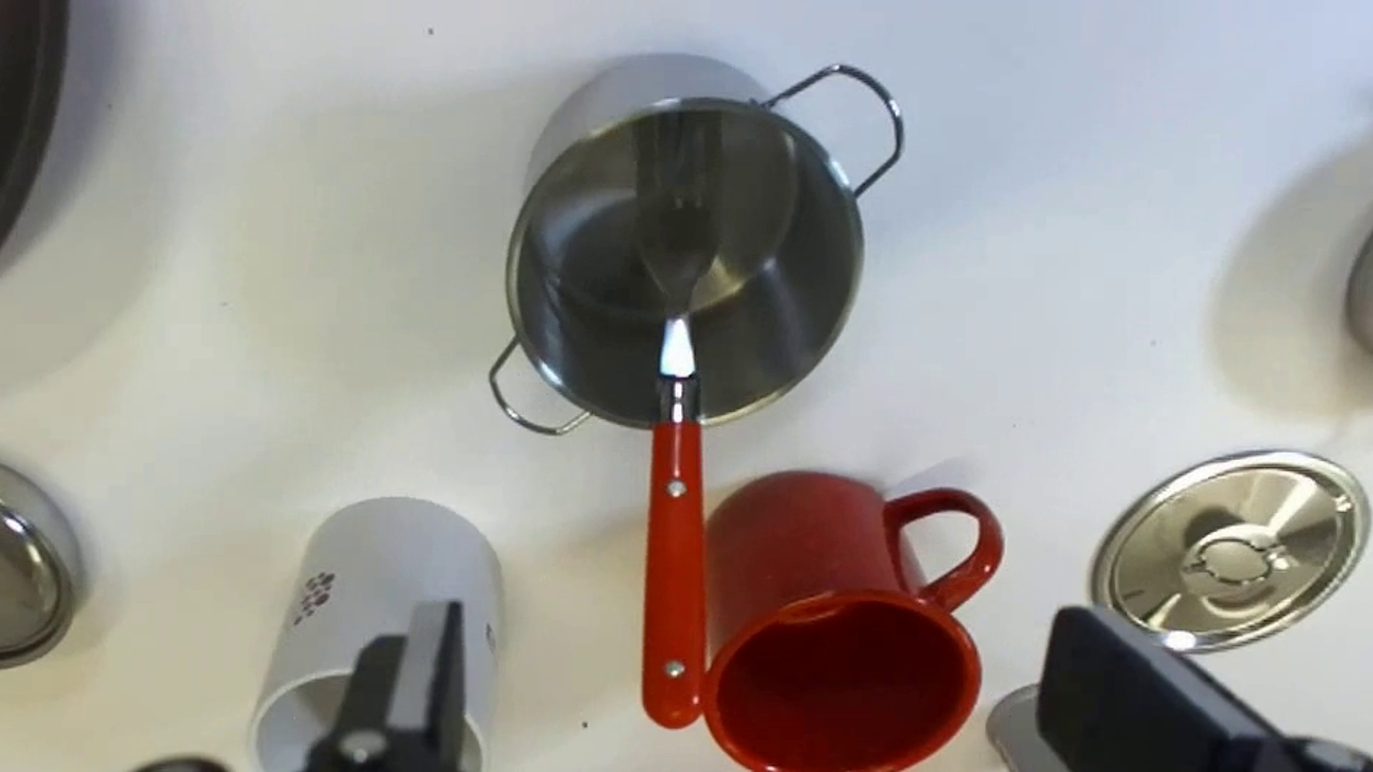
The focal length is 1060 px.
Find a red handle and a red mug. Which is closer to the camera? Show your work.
Red handle: pixel (673, 544), depth ≈ 28.8 cm
Red mug: pixel (841, 691), depth ≈ 40.2 cm
Comparison: 28.8 < 40.2
Closer to the camera: red handle
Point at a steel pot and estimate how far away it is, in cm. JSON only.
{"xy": [776, 291], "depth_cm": 30.1}
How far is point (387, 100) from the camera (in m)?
0.325
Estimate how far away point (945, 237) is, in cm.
34.5
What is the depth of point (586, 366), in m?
0.308
